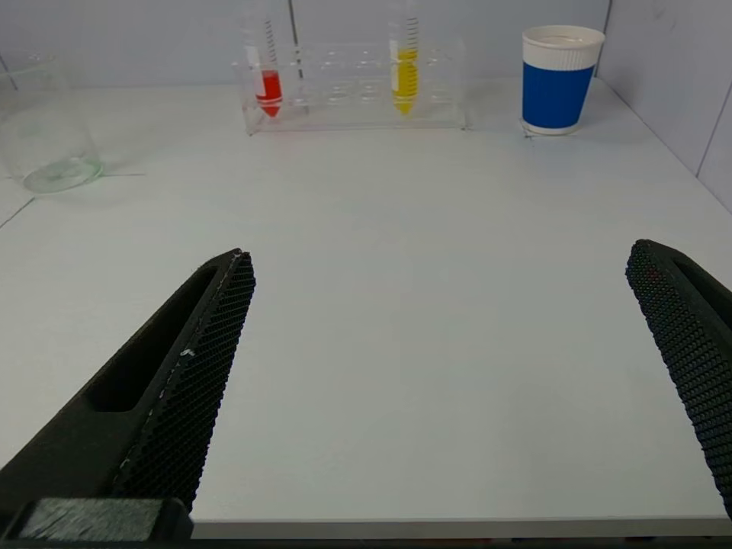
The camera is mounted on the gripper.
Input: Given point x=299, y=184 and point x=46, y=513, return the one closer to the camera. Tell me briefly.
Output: In the comparison between point x=299, y=184 and point x=46, y=513, the closer to the camera is point x=46, y=513.
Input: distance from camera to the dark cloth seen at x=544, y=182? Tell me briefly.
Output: This image doesn't seem to have a dark cloth in it.
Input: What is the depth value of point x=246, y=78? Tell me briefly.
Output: The z-distance from the camera to point x=246, y=78 is 21.2 inches.
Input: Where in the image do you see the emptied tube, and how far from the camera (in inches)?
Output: I can't spot any emptied tube.
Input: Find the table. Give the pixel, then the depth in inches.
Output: x=399, y=305, 12.4 inches
